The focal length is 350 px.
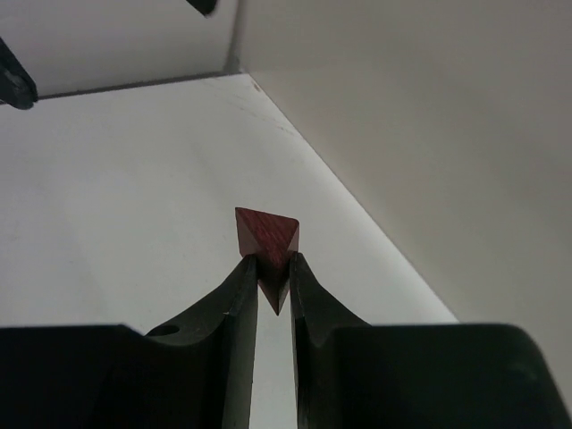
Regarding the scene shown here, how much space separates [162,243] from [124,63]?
470mm

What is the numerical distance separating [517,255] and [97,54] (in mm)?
827

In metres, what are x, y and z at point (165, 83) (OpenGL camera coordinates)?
(-0.269, 0.295, -0.775)

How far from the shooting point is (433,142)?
513mm

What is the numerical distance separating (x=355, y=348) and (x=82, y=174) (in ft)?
2.065

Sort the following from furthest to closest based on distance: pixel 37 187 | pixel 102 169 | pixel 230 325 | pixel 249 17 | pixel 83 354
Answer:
1. pixel 249 17
2. pixel 102 169
3. pixel 37 187
4. pixel 230 325
5. pixel 83 354

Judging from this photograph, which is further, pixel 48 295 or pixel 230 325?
pixel 48 295

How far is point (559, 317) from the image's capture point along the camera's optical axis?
0.446 m

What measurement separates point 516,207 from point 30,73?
857mm

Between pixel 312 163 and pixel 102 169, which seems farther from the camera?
pixel 312 163

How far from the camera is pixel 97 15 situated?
656mm

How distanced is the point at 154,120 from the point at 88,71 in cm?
20.4

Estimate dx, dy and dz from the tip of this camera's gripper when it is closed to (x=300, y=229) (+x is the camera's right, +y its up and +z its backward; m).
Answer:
(0.027, -0.002, -0.457)

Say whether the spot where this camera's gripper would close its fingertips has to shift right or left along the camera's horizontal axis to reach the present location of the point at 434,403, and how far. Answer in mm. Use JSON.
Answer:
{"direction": "right", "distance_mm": 18}

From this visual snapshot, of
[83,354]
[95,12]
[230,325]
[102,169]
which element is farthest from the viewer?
[95,12]

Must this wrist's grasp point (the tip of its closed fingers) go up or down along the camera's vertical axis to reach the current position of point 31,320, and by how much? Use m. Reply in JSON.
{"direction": "down", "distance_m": 0.105}

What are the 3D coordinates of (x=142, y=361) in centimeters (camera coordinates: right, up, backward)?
(-1.6, -1.6, -3.9)

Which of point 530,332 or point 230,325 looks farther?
point 530,332

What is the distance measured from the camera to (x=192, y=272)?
50.9 cm

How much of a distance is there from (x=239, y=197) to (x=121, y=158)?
0.691 feet

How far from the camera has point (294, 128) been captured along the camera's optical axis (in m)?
0.768

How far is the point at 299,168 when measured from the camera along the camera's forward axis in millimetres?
695

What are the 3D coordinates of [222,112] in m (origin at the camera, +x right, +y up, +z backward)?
(-0.136, 0.220, -0.740)

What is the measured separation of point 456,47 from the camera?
443 millimetres

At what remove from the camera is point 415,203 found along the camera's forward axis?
576mm

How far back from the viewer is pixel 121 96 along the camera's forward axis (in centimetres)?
69.2

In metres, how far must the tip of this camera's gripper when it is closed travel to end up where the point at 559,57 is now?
0.401
